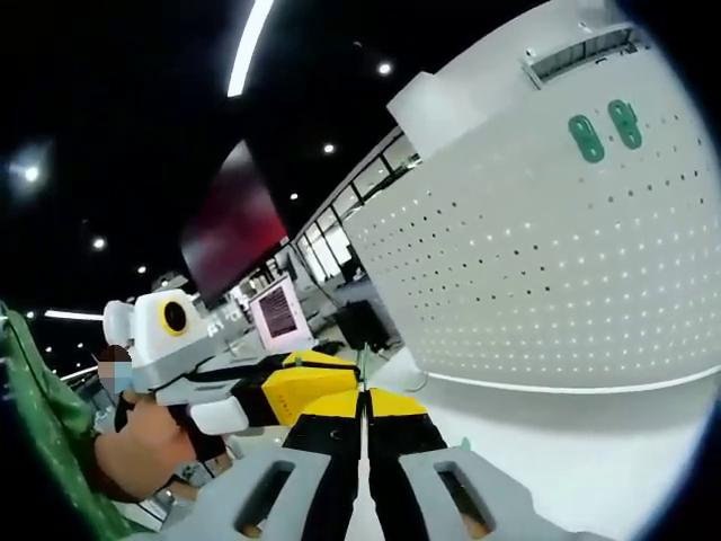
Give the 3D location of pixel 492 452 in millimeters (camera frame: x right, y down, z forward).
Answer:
(173, 234, 222)

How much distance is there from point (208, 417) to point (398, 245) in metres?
0.338

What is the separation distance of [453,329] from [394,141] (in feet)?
12.536

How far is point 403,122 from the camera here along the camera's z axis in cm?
239.4

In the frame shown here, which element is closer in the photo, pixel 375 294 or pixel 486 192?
pixel 486 192

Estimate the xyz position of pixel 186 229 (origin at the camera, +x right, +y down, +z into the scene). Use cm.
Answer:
(-72.6, -20.3, 75.8)

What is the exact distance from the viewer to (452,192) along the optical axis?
10.08 inches

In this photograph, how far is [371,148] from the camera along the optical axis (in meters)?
3.801

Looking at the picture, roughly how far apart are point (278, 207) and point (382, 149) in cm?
370.3

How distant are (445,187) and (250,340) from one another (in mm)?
4064

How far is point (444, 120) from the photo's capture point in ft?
6.792

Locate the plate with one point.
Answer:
(541, 259)

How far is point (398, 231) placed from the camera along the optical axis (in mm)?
358

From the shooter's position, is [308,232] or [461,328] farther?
[308,232]

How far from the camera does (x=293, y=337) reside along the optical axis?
2.563 ft

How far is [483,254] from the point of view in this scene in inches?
10.37

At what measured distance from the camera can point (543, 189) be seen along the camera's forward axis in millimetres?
172

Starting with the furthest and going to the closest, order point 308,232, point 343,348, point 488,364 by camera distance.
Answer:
point 308,232
point 343,348
point 488,364
